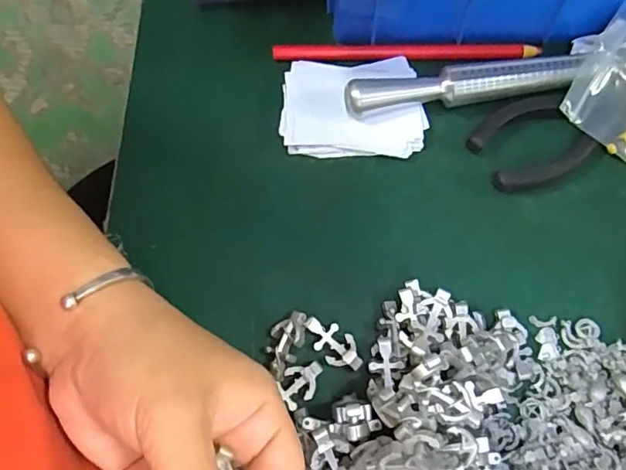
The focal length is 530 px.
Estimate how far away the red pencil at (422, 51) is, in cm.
33.5
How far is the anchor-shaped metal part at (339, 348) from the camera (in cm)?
27.4
